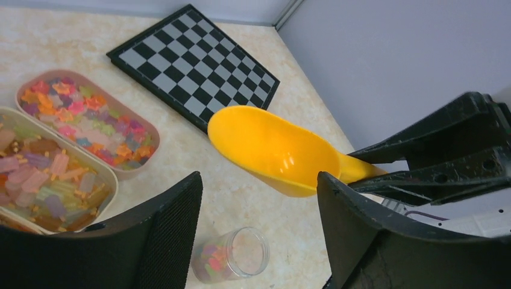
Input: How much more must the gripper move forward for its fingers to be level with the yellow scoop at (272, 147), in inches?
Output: 2.1 inches.
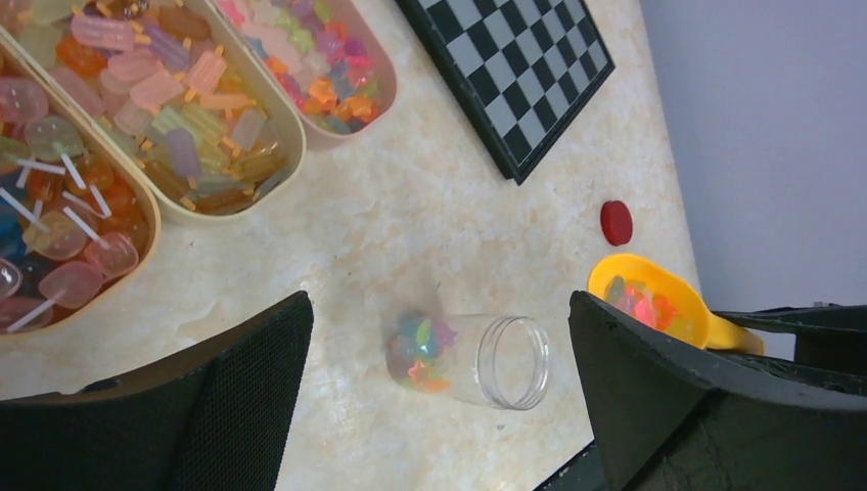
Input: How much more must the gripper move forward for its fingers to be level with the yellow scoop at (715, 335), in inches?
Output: 2.8 inches.
